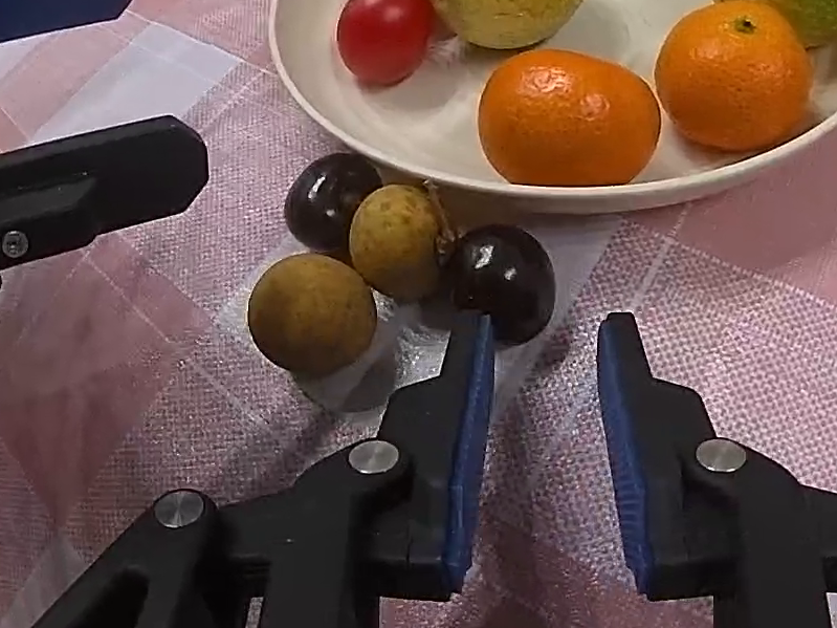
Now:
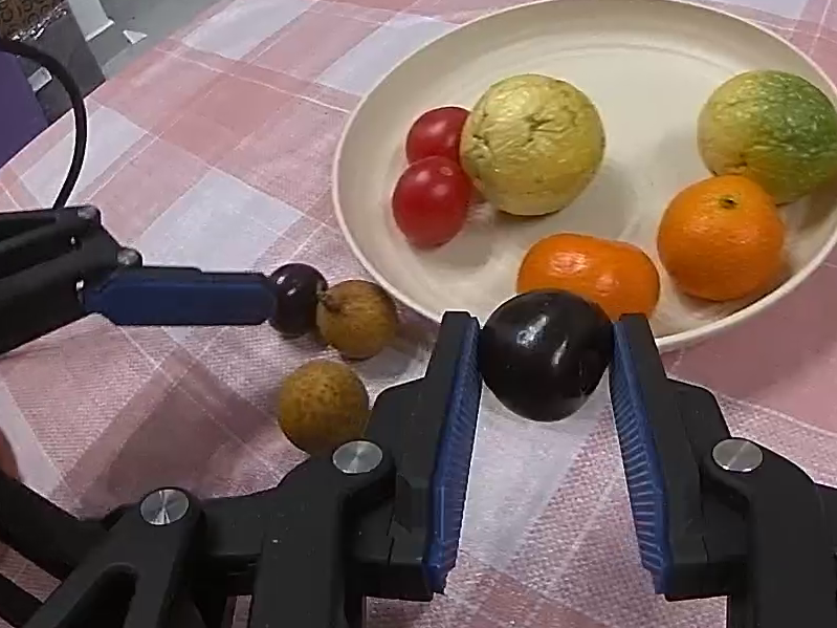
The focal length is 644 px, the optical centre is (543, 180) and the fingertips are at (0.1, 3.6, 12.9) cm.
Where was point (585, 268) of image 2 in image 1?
[565, 85]
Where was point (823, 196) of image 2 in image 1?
out of view
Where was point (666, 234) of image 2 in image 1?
[668, 61]
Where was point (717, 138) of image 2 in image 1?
out of view
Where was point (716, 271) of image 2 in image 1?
[730, 106]
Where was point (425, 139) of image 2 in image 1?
out of view
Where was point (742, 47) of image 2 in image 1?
out of view
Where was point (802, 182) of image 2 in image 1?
[830, 20]
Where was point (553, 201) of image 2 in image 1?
[530, 29]
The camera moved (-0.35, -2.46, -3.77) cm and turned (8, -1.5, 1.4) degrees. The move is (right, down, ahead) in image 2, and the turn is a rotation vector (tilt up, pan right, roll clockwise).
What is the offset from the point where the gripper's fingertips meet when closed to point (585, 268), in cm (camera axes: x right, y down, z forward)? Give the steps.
Same point in image 1: (565, 85)
Lens distortion: small
Without the rotation = (565, 85) rotated by (-8, 1.5, -1.4) degrees = (580, 175)
Shift in y = 175 - 268 = -93 px
Pixels from centre = 175 - 180 = -5 px
Depth = (focal length · move down - pixels from centre · move ahead) / shift = (644 · (-2.46) - (-5) · (-3.77)) / (-93) = (-1584.24 - 18.85) / (-93) = -1603.09 / (-93) = 17.2 cm
Right of the camera = (x - centre x) · depth / focal length = (585 - 543) · 17.2 / 644 = 1.1 cm
Down from the camera = (y - centre y) · depth / focal length = (268 - 180) · 17.2 / 644 = 2.4 cm
From the fingertips = (right, down, depth) - fingertips = (1.1, 2.4, 17.2) - (0.1, 3.6, 12.9) = (1.0, -1.2, 4.3) cm
Between the fingers? no
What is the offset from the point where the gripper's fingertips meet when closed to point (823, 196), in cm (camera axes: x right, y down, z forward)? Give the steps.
Same point in image 1: out of view, so can't triangulate
Estimated depth ≈ 21.4 cm
Right of the camera ≈ 10.0 cm
Down from the camera ≈ 0.6 cm
From the fingertips = (right, down, depth) - fingertips = (10.0, 0.6, 21.4) - (0.1, 3.6, 12.9) = (9.9, -3.0, 8.5) cm
Between the fingers? no
